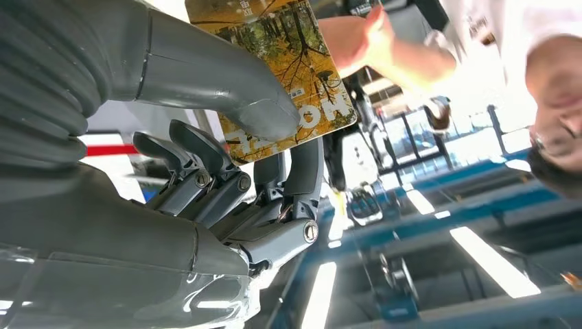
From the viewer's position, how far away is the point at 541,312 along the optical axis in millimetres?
1882

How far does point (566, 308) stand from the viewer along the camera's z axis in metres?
1.838

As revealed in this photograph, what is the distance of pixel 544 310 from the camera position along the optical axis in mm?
1876

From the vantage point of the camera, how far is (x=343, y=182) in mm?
2014

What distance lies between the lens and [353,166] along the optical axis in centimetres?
200.8
